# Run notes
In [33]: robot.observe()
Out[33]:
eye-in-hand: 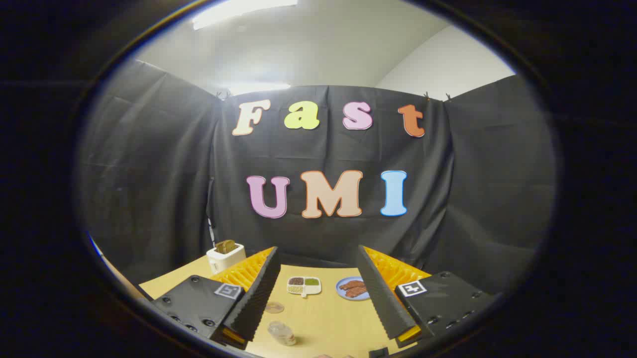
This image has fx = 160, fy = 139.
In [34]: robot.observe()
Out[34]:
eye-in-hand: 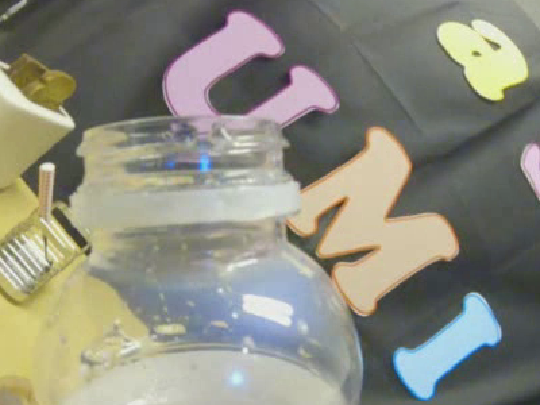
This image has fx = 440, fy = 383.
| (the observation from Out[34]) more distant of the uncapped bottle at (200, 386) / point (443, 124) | Point (443, 124) |
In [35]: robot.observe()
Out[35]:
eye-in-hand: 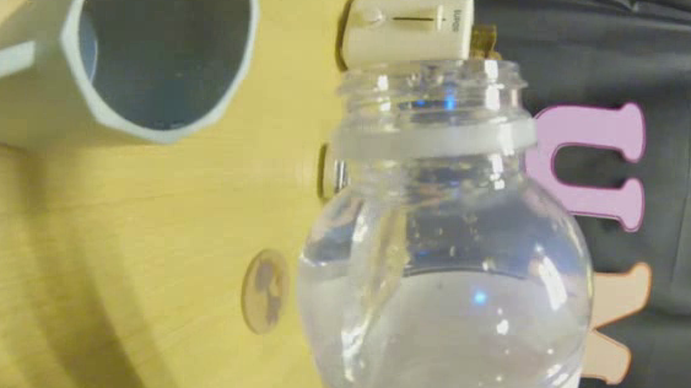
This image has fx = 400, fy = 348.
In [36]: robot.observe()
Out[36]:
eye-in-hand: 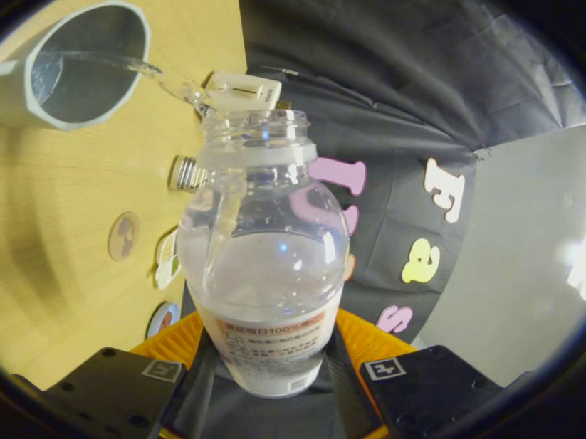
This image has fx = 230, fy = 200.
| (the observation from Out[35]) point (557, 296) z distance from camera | 6.9 centimetres |
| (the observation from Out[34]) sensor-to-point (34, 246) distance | 45.3 centimetres |
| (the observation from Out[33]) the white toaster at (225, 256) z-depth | 60.6 centimetres |
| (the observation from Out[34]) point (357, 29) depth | 91.8 centimetres |
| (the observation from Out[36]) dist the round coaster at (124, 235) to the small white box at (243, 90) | 38.5 centimetres |
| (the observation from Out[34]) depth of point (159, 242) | 7.4 centimetres |
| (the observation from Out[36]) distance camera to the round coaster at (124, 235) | 31.5 centimetres |
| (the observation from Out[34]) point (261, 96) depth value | 89.0 centimetres |
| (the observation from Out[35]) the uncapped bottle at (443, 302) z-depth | 7.0 centimetres |
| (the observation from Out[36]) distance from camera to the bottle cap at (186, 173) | 41.9 centimetres |
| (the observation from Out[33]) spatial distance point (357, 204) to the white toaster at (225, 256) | 77.9 centimetres |
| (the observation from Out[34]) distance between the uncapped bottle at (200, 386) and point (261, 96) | 87.2 centimetres |
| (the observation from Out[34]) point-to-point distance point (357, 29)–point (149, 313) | 99.9 centimetres |
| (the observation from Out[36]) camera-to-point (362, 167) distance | 92.2 centimetres |
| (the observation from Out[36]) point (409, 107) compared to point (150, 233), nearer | Point (150, 233) |
